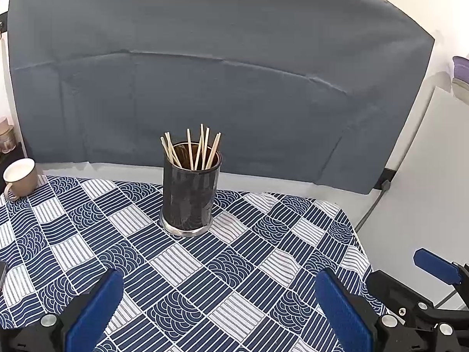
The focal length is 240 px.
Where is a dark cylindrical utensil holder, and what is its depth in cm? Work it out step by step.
Location: (189, 191)
Edges: (163, 185), (215, 194)
Span in the image = sqrt((215 - 163)^2 + (194 - 185)^2) = 53 px
Real span: about 9.9 cm
Distance = focal length * real span / span in the image = 240 * 9.9 / 53 = 44.8 cm
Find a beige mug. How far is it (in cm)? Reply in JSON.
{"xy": [22, 174], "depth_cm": 43.8}
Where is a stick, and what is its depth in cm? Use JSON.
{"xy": [215, 144], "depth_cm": 44.3}
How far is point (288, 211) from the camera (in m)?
0.601
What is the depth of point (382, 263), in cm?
68.9
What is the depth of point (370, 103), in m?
0.511
